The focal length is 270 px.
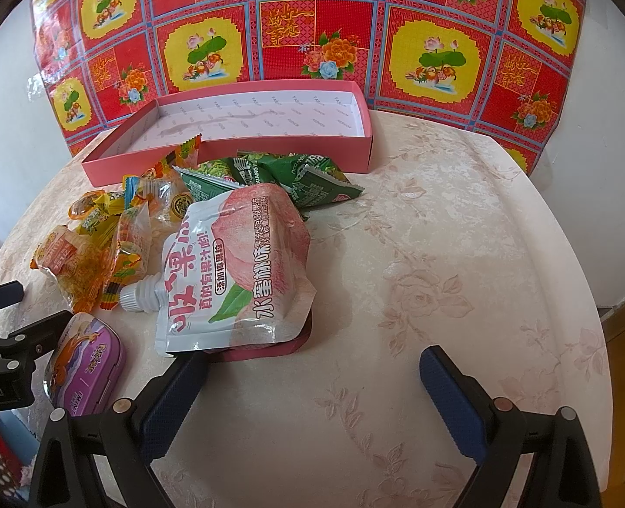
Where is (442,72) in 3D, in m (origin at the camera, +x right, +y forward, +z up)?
(0.157, 0.245, 0.228)

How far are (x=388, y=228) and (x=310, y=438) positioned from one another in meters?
0.125

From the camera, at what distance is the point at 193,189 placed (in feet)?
0.424

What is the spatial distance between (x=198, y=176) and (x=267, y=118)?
180mm

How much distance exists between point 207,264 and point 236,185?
0.041 metres

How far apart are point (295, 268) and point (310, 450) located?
74 millimetres

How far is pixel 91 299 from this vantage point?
0.396 feet

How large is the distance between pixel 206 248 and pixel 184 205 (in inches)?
2.25

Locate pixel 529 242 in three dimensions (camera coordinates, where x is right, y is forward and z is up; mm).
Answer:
(166, 155, 12)

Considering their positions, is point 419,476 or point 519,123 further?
point 519,123

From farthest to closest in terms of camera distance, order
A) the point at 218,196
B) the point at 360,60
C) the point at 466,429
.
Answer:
the point at 360,60
the point at 218,196
the point at 466,429

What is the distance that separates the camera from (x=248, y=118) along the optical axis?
0.881ft

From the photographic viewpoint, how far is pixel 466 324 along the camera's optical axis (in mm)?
118

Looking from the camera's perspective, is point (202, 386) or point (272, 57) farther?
point (272, 57)

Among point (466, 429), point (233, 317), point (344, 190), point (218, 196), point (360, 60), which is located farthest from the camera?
point (360, 60)

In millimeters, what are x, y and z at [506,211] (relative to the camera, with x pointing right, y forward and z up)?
(157, 175, 38)

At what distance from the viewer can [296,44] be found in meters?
0.249

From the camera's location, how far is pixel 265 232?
0.101m

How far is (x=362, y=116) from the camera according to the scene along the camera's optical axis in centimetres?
21.9

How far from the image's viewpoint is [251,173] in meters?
0.144

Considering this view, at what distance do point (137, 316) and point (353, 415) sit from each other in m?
0.119

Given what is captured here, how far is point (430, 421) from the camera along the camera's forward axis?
0.089 metres
